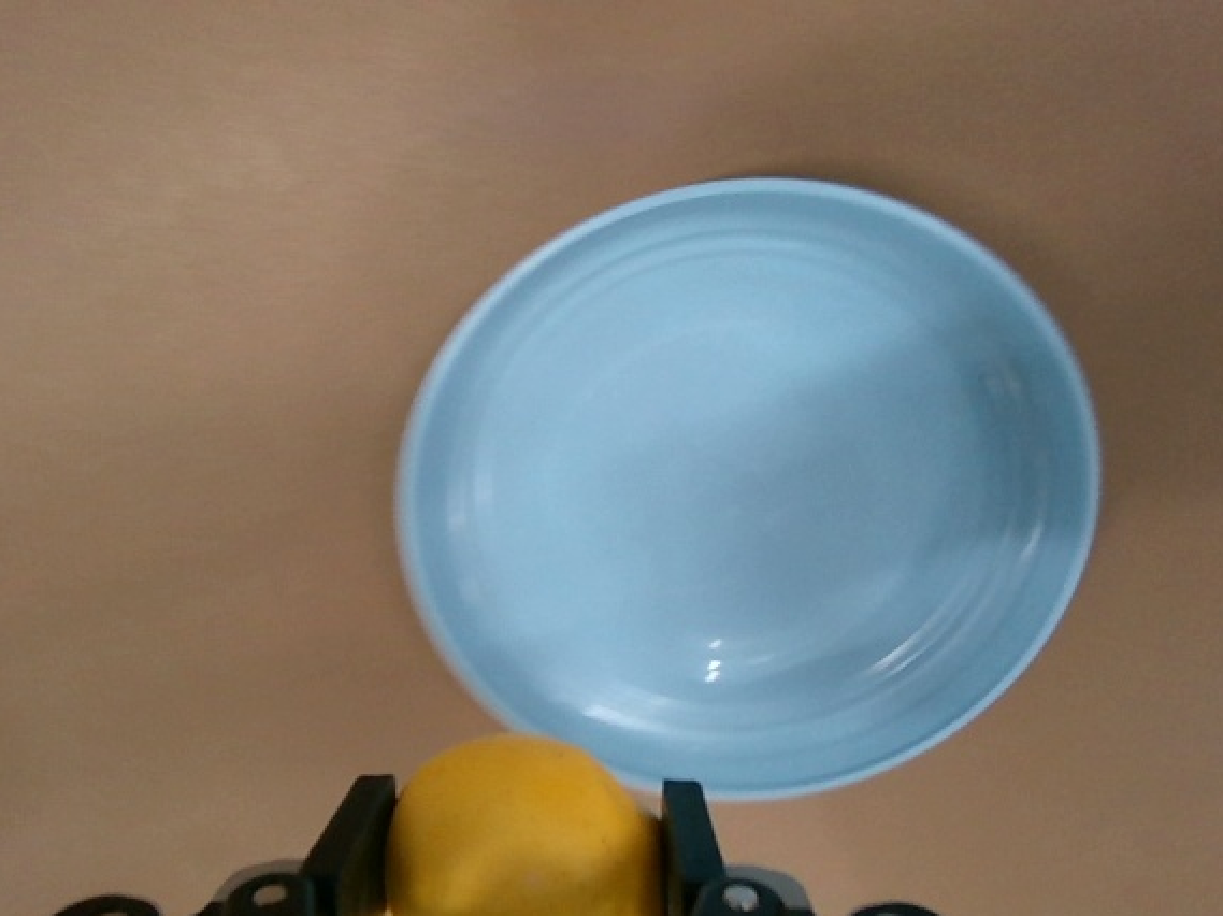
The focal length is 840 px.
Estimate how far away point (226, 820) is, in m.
0.352
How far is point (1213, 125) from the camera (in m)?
0.207
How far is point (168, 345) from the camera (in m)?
0.260
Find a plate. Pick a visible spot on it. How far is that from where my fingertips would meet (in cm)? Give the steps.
Where the fingertips would meet: at (533, 822), depth ≈ 16.4 cm
Plate: at (746, 478), depth ≈ 25.7 cm
Forward = object depth - fingertip depth = 25.7 - 16.4 = 9.3 cm
Right of the fingertips ≈ 6.0 cm
Down from the fingertips ≈ -7.2 cm
Total distance = √(forward² + right² + down²) = √(9.3² + 6.0² + (-7.2)²) = 13.2 cm
